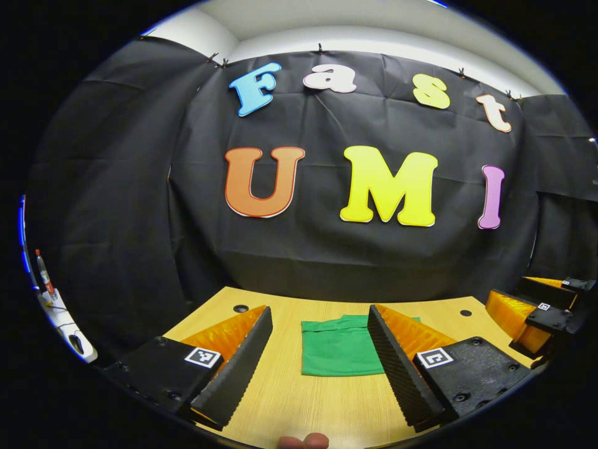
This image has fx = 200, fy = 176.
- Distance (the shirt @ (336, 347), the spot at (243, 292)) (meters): 0.45
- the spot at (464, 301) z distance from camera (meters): 0.55
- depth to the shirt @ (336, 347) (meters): 0.41
